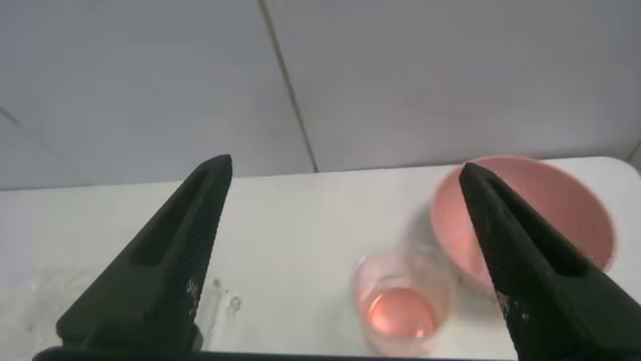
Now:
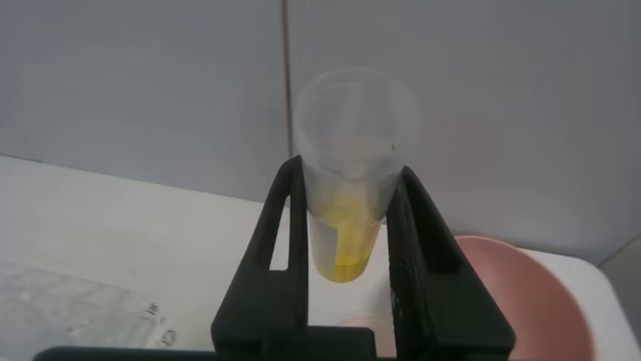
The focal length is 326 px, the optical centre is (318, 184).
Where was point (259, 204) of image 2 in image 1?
[285, 176]
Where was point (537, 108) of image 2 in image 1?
[518, 19]
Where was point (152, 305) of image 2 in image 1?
[215, 280]
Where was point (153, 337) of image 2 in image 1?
[223, 306]
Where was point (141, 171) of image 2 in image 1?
[176, 173]
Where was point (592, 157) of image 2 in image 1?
[588, 52]
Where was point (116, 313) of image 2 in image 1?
hidden
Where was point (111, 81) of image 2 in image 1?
[130, 99]
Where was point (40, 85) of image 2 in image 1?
[75, 119]
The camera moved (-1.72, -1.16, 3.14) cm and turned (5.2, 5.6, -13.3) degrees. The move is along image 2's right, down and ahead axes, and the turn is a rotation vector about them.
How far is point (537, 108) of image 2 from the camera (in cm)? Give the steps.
Match in image 1: (518, 19)
Lens distortion: small
Without the rotation = (518, 19) rotated by (-5.2, -5.6, 13.3) degrees = (497, 104)
Shift in x = 497 - 537 = -40 px
Pixels from centre = 497 - 318 = 179 px
Depth = (focal length * move right - pixels from centre * move ahead) / shift = (326 * (-1.72) - 179 * 3.14) / (-40) = (-560.72 - 562.06) / (-40) = -1122.78 / (-40) = 28.1 cm
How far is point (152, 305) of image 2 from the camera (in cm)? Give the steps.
Match in image 1: (215, 280)
Lens distortion: small
Without the rotation = (215, 280) rotated by (-5.2, -5.6, 13.3) degrees = (151, 285)
Shift in y = 285 - 305 = -20 px
Pixels from centre = 285 - 184 = 101 px
Depth = (focal length * move down - pixels from centre * move ahead) / shift = (326 * (-1.16) - 101 * 3.14) / (-20) = (-378.16 - 317.14) / (-20) = -695.3 / (-20) = 34.8 cm
